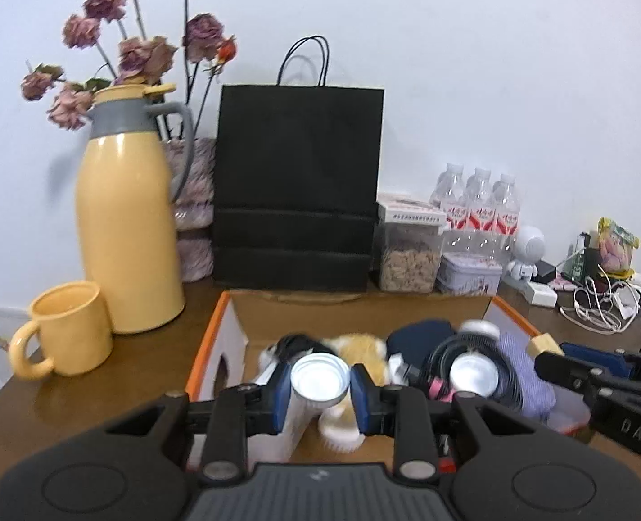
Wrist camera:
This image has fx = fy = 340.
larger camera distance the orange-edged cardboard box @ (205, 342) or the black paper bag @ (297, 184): The black paper bag
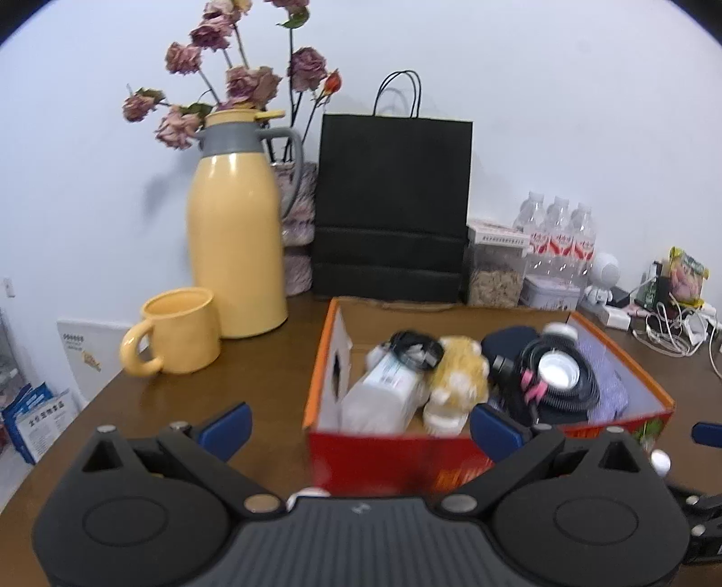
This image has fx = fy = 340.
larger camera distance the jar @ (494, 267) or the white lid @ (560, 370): The jar
